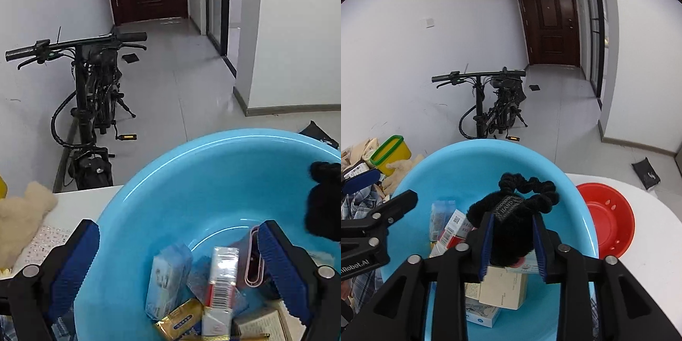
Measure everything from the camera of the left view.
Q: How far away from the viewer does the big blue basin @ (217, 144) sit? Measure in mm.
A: The big blue basin @ (217, 144) is at a depth of 214 millimeters.
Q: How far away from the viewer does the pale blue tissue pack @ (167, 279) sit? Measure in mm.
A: The pale blue tissue pack @ (167, 279) is at a depth of 212 millimeters.
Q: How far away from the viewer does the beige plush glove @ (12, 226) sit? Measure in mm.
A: The beige plush glove @ (12, 226) is at a depth of 315 millimeters.
